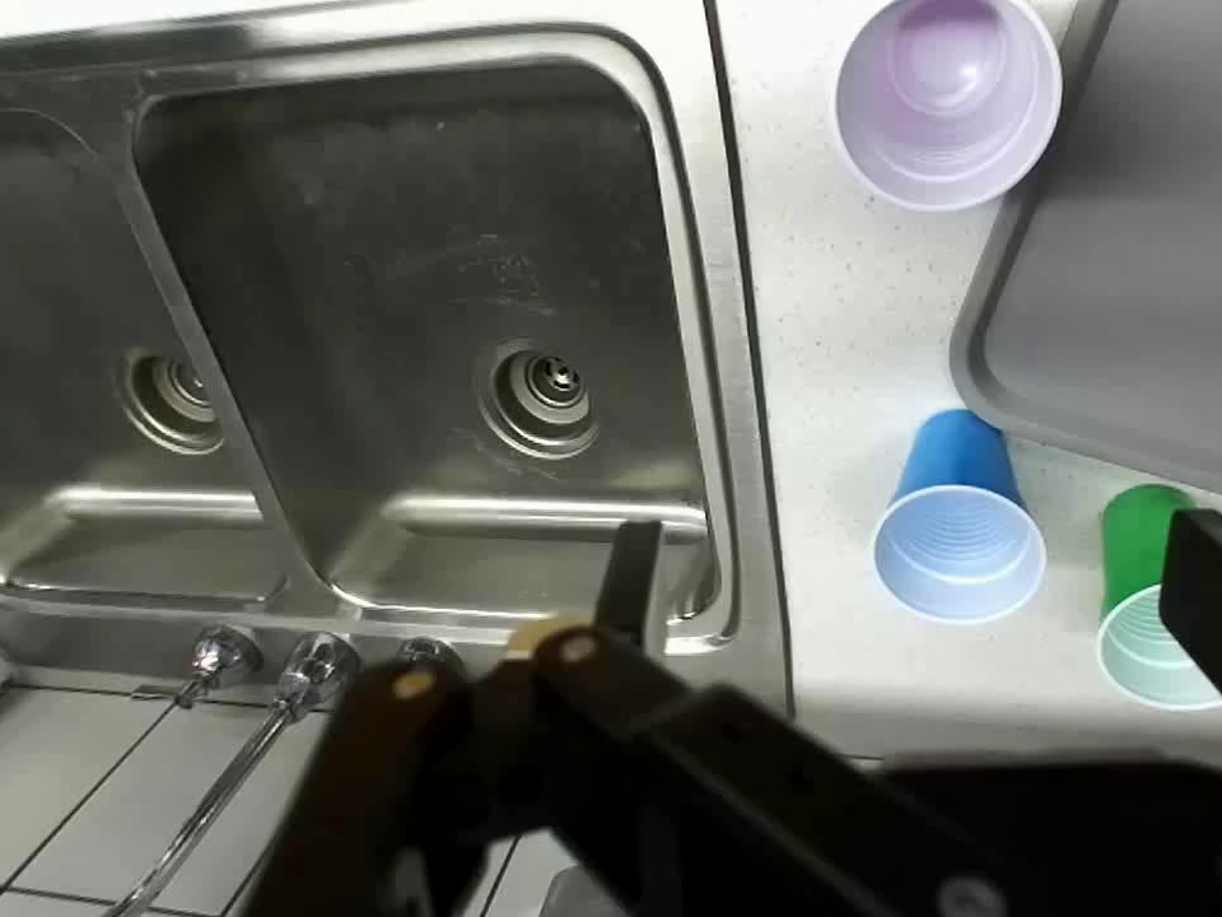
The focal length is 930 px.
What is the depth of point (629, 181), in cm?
67.9
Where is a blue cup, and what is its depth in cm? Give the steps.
Position in the image: (961, 558)
Endpoints: (915, 440), (985, 620)
Size in the image = sqrt((985 - 915)^2 + (620 - 440)^2) = 193 px
True size ≈ 11.2 cm
Depth = focal length * true size / size in the image = 930 * 11.2 / 193 = 54.0 cm
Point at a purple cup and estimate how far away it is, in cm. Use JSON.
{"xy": [950, 68], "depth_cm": 48.0}
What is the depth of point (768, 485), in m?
0.641
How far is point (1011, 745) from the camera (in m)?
0.725
